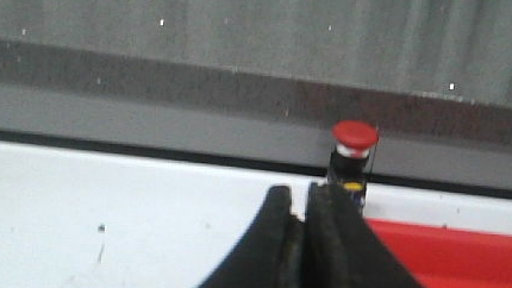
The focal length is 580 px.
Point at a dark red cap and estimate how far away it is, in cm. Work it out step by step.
Pixel: (354, 135)
Edge pixels: (333, 135), (378, 135)
Apparent span = 378 - 333 = 45 px
Real span ≈ 3.7 cm
Depth = focal length · real span / apparent span = 580 · 3.7 / 45 = 47.7 cm
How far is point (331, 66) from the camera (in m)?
0.567
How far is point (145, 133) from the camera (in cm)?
54.3
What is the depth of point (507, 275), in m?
0.436
